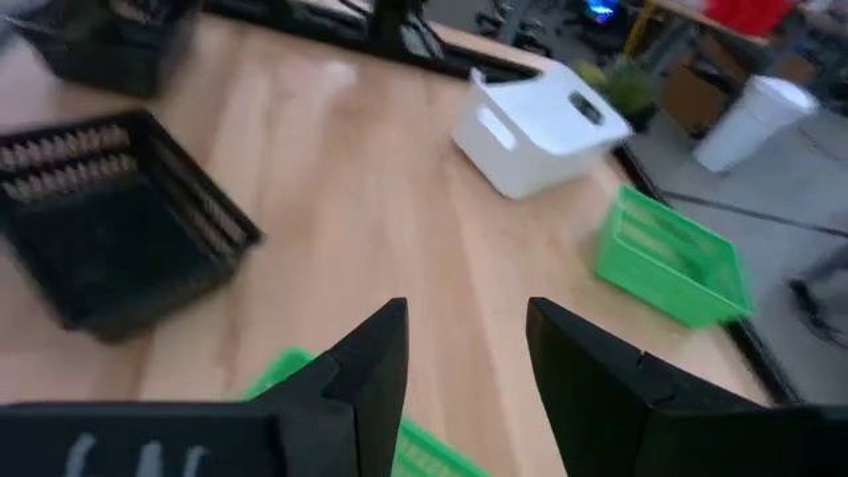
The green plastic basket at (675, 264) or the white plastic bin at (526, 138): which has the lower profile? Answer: It's the green plastic basket.
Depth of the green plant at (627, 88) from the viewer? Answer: It's about 58.5 centimeters away.
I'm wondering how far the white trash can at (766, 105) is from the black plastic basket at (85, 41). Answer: ~326.0 centimeters
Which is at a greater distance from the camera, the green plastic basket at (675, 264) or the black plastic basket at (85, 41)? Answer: The green plastic basket is deeper.
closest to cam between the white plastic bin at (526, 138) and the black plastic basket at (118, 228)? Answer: The black plastic basket is in front.
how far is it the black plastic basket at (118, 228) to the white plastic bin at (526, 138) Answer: About 35.5 centimeters.
